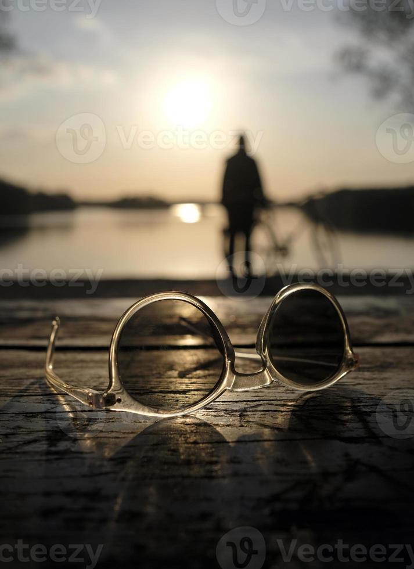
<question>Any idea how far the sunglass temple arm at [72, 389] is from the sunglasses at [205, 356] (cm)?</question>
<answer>About 6.9 cm</answer>
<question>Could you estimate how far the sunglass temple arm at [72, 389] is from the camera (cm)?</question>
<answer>About 34.9 cm</answer>
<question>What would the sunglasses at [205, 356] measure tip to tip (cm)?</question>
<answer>About 13.2 cm</answer>
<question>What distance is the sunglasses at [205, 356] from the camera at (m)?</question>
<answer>About 0.389 m</answer>
